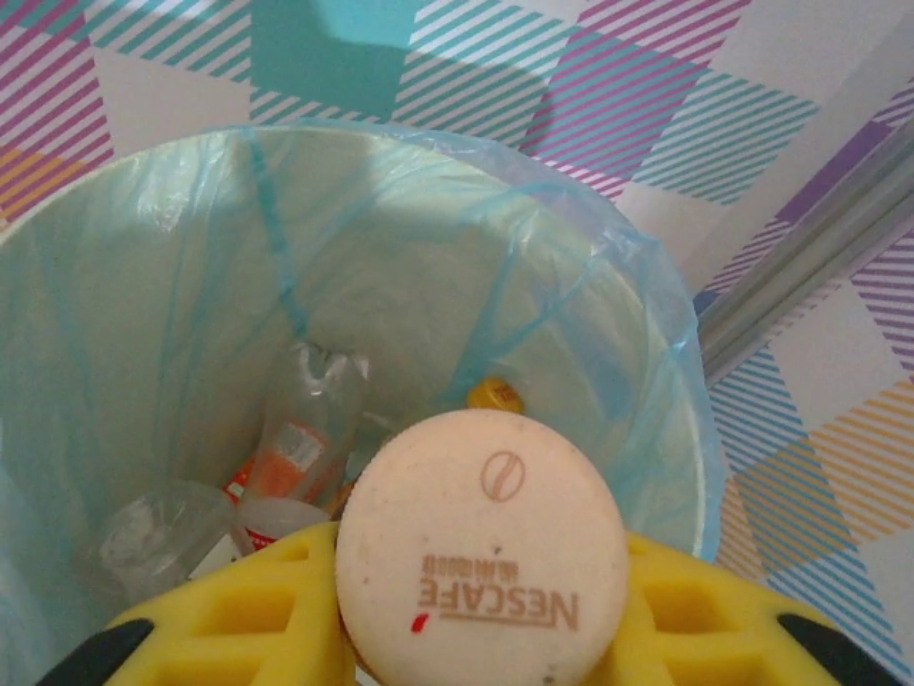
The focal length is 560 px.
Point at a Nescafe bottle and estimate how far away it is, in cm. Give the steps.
Pixel: (483, 550)
Opposite edges: (336, 547), (626, 547)
Apparent size = 626 - 336 = 290 px
Actual size ~ 3.4 cm
Depth = focal length * actual size / apparent size = 560 * 3.4 / 290 = 6.6 cm
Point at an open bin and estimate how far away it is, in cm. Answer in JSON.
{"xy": [669, 358], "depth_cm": 23.7}
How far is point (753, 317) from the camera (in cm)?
48.6
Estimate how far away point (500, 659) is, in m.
0.06
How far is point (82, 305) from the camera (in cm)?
21.8
